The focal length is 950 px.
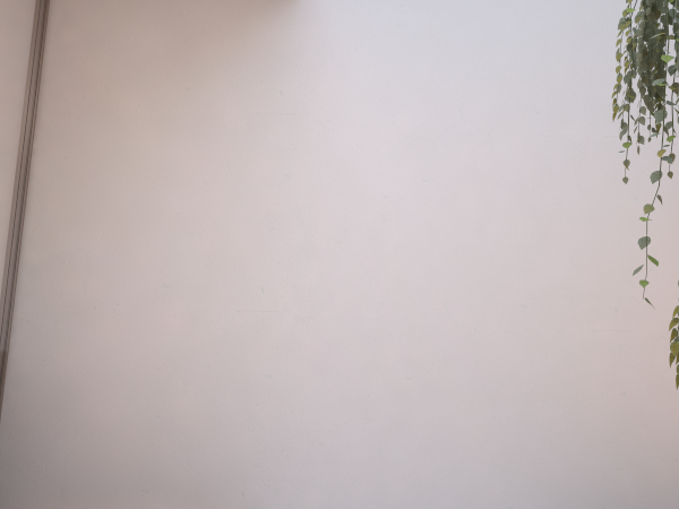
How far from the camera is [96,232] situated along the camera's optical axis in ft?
14.4

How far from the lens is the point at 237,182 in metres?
4.36

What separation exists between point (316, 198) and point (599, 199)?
4.11 feet

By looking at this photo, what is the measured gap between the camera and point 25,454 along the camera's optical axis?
4.29m

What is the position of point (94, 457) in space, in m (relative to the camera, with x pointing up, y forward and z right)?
(-0.87, 4.26, -1.00)

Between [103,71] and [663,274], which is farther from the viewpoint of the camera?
[103,71]

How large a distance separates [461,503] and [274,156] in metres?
1.74

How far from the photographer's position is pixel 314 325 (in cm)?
422

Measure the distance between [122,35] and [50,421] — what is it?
170 centimetres

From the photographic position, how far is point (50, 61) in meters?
4.54

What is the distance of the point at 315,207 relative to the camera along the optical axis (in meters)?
4.30

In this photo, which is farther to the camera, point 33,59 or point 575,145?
point 33,59

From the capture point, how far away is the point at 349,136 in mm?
4328

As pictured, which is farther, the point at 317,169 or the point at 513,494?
the point at 317,169

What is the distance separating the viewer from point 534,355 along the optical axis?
161 inches

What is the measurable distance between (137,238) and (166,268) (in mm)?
186

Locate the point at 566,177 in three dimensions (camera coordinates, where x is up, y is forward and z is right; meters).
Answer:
(0.35, 4.18, 1.00)

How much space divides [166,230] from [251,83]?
74cm

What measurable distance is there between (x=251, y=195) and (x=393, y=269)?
0.70 metres

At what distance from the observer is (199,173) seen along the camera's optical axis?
173 inches

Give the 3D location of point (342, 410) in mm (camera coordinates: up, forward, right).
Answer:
(-673, 4153, 28)
